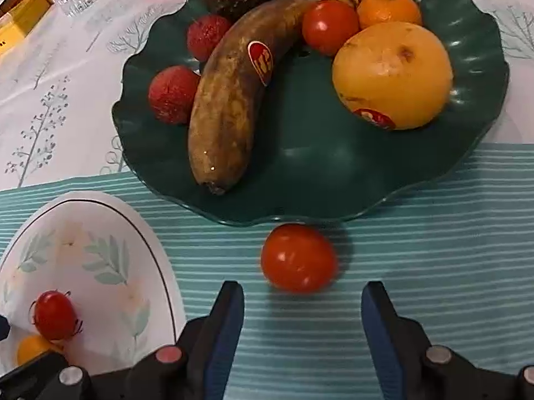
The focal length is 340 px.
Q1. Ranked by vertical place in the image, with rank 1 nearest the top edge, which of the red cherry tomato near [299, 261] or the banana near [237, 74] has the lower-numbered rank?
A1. the banana

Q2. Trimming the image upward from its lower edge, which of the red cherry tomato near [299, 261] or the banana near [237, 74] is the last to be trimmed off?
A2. the banana

